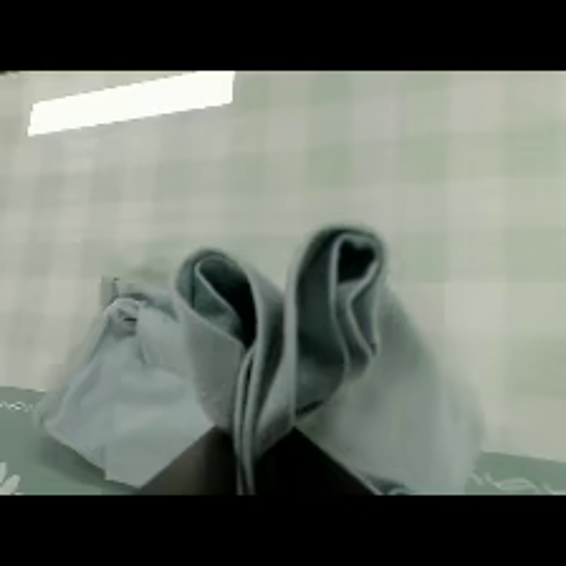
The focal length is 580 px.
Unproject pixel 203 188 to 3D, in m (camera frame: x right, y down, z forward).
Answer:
(-0.039, -0.116, 0.534)

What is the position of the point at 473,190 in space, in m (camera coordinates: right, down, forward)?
(0.169, -0.092, 0.430)

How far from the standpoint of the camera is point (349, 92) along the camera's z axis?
49.2 cm

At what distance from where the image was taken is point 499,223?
0.42 m

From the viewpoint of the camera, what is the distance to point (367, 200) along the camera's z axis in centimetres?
46.3

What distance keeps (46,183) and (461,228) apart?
16.84 inches

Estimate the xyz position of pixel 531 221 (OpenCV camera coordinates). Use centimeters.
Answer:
(20.1, -6.6, 40.8)

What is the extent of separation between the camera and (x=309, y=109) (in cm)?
50.4

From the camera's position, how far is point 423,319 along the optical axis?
42.7 cm

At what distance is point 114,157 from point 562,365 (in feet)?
1.45

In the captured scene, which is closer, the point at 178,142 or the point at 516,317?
the point at 516,317

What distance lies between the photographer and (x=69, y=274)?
58.4cm

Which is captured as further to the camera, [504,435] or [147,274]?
[147,274]

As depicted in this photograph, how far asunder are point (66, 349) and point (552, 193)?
1.438 ft

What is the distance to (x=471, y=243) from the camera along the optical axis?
1.386ft

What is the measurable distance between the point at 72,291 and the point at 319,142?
280mm

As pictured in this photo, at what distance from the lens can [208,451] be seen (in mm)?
156

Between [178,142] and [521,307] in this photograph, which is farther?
[178,142]

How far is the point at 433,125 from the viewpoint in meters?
0.45

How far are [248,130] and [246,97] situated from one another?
34 mm

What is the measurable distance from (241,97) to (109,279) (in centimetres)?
21.2
